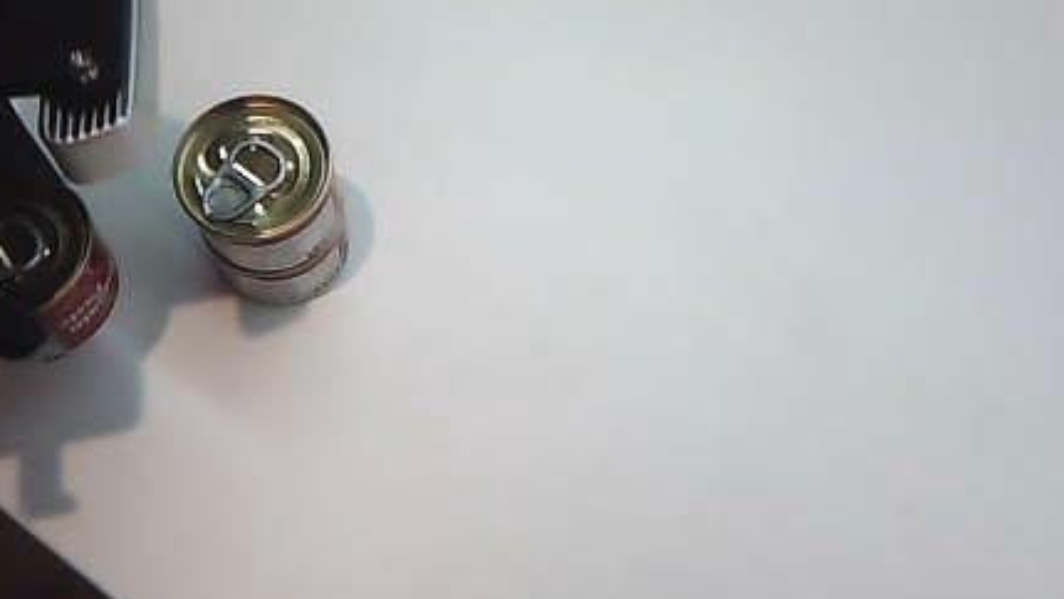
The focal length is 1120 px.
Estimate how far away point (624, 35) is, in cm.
49.4
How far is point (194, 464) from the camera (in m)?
0.416
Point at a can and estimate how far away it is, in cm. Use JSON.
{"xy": [256, 174], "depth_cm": 38.4}
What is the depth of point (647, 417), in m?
0.428
